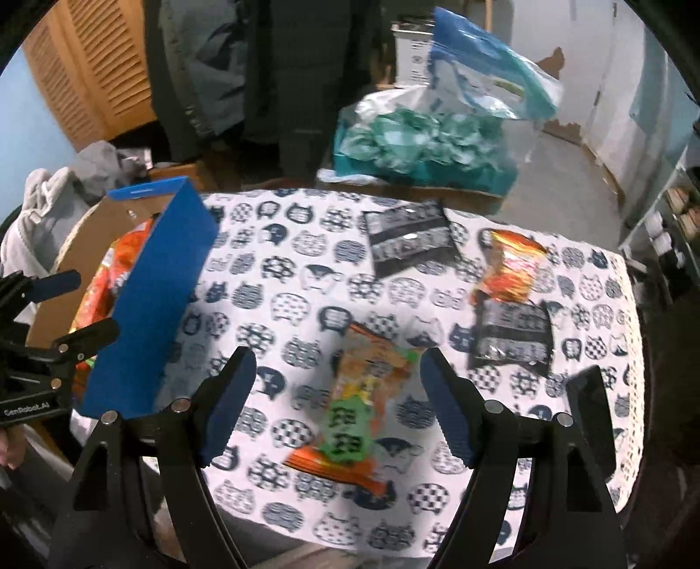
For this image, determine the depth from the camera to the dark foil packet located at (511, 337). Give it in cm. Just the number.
23
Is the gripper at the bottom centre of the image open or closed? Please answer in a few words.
It is open
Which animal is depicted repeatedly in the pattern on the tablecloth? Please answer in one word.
Cats
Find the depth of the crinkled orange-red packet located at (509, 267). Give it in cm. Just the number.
25
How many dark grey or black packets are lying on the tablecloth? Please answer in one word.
Two
